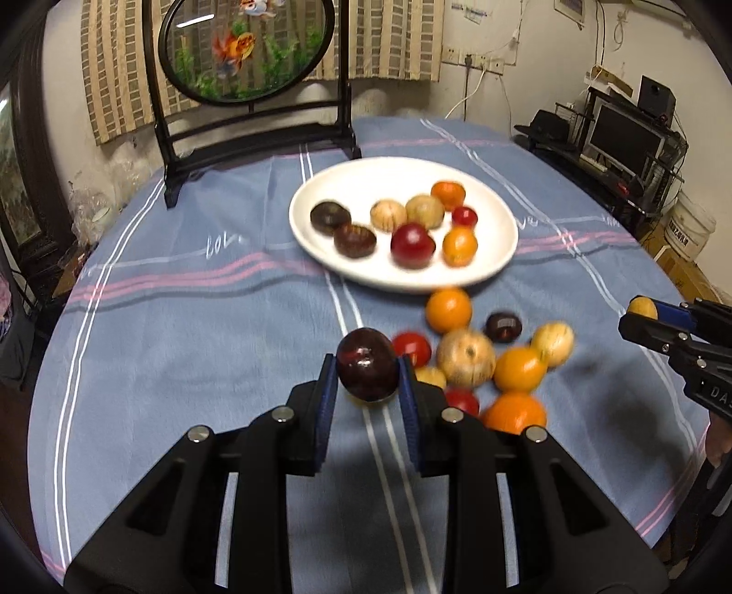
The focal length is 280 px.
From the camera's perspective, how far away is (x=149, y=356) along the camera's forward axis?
19.5 centimetres

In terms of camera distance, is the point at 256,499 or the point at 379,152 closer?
the point at 256,499

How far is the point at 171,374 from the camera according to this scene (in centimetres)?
18.8

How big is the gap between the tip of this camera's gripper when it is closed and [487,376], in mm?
99

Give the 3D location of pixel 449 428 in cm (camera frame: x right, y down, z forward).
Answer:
(2.3, 3.9, 6.9)

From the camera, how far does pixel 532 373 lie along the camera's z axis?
0.160 m

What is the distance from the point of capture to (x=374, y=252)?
0.929ft

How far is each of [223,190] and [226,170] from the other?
97 mm

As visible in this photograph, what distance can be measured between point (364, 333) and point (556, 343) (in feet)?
0.527

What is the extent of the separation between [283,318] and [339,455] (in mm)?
122

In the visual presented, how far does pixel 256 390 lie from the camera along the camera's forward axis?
186 millimetres

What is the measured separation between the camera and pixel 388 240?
29.7 cm

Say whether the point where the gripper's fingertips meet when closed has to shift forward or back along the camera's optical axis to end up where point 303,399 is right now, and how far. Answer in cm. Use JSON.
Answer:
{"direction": "back", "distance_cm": 4.3}

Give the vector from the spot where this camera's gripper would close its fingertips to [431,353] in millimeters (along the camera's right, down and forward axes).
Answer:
(48, 11, 65)

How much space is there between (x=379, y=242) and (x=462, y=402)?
190 millimetres

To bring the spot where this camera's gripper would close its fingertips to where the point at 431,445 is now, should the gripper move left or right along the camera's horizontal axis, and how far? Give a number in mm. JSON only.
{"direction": "right", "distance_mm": 18}

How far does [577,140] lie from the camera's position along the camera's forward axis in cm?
109.9

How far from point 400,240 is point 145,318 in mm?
264

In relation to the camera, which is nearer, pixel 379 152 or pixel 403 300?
pixel 403 300

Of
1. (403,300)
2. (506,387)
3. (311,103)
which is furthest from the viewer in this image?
(311,103)

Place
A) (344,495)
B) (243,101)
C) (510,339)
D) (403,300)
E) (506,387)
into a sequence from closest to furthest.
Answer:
1. (344,495)
2. (506,387)
3. (510,339)
4. (403,300)
5. (243,101)

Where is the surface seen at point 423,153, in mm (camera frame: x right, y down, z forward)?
(107, -253, 469)

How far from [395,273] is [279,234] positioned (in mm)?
146

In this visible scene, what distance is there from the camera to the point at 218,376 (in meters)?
0.192

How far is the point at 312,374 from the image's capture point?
0.649 feet

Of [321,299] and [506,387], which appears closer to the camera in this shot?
[506,387]

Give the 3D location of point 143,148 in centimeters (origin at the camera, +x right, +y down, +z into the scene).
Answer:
(-95.6, -61.1, 80.9)
